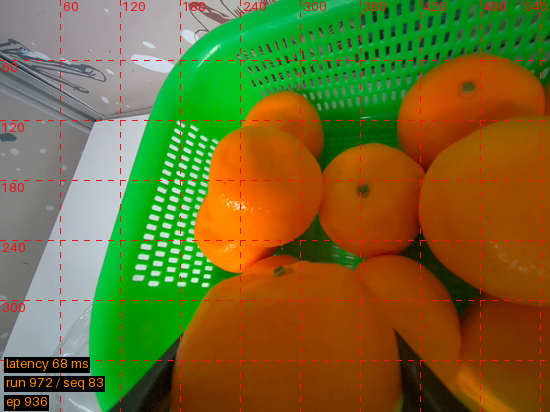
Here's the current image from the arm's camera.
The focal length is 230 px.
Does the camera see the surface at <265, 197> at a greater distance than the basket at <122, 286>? no
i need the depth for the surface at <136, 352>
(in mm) 164 mm
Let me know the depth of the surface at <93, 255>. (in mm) 362 mm
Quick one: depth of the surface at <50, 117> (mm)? 475 mm
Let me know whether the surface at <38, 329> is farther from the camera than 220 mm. yes
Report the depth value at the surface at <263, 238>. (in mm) 139 mm
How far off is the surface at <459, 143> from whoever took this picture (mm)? 103 mm
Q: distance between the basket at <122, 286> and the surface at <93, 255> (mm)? 247 mm
